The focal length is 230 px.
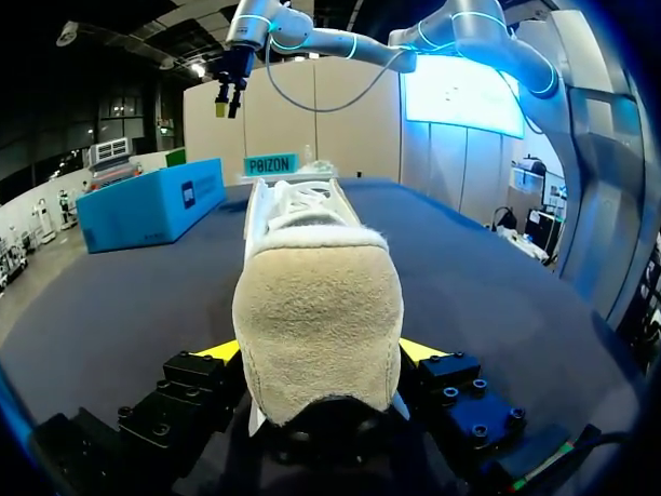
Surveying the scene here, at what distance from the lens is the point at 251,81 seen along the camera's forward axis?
184.0 cm

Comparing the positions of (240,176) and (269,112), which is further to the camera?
(269,112)

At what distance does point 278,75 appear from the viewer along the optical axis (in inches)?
70.21

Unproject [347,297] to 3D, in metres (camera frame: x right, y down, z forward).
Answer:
(0.005, 0.015, 0.067)

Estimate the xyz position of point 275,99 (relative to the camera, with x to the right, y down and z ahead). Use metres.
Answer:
(-0.537, -1.505, 1.917)

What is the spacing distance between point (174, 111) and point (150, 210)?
7.101 metres

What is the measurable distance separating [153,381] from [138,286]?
0.175 metres

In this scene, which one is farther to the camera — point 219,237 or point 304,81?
point 304,81

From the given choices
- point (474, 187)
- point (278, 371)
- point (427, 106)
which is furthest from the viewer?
point (474, 187)

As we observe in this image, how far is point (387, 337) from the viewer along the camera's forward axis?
0.072m

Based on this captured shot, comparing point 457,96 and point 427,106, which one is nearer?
point 457,96

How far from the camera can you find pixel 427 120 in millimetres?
1580

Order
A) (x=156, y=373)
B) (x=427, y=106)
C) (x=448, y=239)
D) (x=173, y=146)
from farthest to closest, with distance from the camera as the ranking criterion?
(x=173, y=146) → (x=427, y=106) → (x=448, y=239) → (x=156, y=373)

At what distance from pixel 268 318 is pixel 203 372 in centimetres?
3.6

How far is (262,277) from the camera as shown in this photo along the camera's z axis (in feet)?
0.219

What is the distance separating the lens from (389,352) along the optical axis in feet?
0.238

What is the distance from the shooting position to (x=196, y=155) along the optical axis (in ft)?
7.259

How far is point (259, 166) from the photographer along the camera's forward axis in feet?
5.458

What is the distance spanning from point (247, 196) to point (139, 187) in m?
0.422

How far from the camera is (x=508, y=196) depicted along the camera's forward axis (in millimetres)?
2176

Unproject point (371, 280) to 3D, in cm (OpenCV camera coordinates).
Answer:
(1.2, 1.0, 6.9)

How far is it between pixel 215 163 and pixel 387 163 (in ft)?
5.919

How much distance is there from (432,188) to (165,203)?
2397 mm
